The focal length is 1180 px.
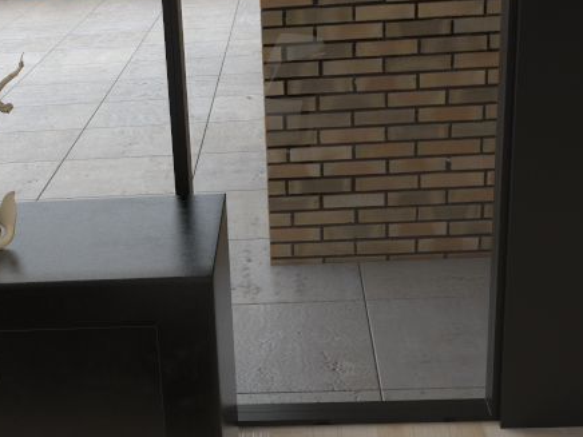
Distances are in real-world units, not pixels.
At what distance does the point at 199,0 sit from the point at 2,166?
700 millimetres

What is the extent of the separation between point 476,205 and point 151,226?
94 centimetres

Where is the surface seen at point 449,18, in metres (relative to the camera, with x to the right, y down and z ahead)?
(0.39, -0.50, 3.12)

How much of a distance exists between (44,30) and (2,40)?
0.12 m

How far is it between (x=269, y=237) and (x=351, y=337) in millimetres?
379

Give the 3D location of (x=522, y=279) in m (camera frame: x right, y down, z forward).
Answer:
(0.61, 0.17, 3.22)

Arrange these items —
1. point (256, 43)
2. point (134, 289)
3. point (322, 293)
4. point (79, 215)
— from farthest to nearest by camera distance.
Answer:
point (322, 293) > point (256, 43) > point (79, 215) > point (134, 289)

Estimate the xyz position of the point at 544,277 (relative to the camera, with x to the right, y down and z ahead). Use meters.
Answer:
(0.67, 0.16, 3.22)

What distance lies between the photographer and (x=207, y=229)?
278cm

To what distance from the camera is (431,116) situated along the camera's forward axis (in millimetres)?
3192

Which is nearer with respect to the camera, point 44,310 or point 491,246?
point 44,310

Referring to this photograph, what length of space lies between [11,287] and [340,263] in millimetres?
1104

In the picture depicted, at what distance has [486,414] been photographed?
3.40 m

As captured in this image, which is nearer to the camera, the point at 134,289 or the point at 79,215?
the point at 134,289

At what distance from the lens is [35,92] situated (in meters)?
3.16

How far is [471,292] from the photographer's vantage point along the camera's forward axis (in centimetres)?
334

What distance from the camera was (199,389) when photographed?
2.56 metres

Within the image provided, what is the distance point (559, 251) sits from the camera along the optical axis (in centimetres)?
320

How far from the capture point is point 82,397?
2656 millimetres

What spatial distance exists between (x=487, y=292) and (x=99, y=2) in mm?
1310

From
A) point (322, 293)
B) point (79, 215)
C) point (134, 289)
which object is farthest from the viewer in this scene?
point (322, 293)

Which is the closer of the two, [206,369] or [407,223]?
[206,369]

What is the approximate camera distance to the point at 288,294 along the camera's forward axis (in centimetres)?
334
